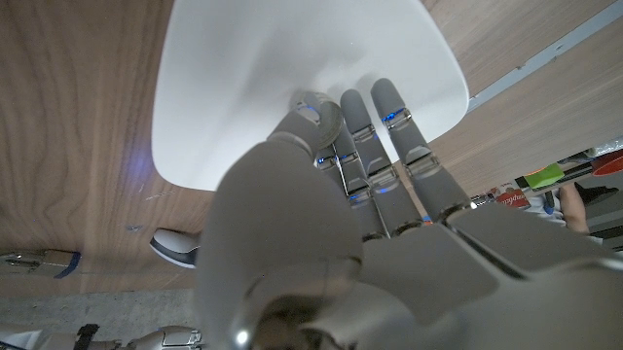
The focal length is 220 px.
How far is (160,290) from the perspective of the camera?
26.62 inches

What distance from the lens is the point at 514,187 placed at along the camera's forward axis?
636mm

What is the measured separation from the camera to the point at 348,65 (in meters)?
0.14

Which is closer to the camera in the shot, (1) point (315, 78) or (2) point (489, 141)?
(1) point (315, 78)

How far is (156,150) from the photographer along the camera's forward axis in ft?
0.53

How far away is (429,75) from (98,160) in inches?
11.03

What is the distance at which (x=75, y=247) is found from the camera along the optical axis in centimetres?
33.2

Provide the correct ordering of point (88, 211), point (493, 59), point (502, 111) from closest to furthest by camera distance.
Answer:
point (493, 59)
point (502, 111)
point (88, 211)

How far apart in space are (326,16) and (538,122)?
28.5 cm

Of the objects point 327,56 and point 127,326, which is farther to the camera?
point 127,326

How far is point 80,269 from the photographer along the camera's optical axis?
1.377ft

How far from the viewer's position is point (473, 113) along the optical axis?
0.22 meters

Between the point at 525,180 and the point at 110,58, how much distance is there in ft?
3.04

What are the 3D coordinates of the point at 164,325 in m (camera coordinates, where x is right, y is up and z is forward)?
(-0.452, -0.390, 0.656)

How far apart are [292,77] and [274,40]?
0.080 feet

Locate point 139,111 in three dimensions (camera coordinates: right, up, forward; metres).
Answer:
(-0.127, 0.050, 0.159)

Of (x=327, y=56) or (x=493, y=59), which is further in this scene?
(x=493, y=59)

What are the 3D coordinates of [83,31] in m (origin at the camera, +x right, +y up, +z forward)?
(-0.122, 0.076, 0.115)

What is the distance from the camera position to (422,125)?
0.19 m

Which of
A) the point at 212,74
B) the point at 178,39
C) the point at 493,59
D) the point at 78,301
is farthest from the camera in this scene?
the point at 78,301

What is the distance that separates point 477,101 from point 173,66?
247mm

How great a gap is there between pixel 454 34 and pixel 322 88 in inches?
3.75

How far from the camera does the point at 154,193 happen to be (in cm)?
24.8
